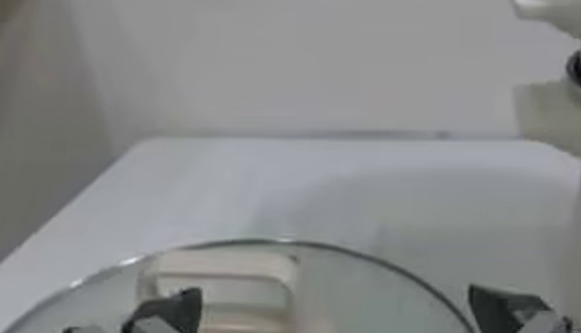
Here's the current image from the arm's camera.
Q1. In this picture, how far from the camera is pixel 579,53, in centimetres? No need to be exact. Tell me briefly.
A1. Close to 36 cm.

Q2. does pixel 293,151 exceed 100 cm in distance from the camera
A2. No

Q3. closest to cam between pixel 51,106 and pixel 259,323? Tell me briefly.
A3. Pixel 259,323.

